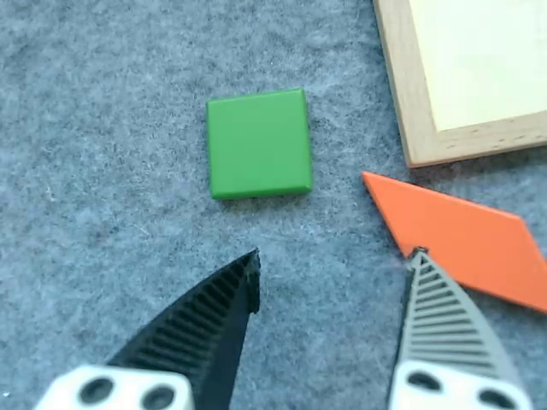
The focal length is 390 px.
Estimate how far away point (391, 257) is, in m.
0.128
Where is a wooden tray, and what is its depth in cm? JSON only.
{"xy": [401, 93], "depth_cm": 12.5}
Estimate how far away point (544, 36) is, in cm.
12.4
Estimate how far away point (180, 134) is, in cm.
14.3
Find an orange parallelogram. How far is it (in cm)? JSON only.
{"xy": [457, 239], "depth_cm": 11.8}
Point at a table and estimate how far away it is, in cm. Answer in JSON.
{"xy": [103, 102], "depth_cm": 14.8}
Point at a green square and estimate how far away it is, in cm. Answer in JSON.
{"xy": [258, 143], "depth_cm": 12.9}
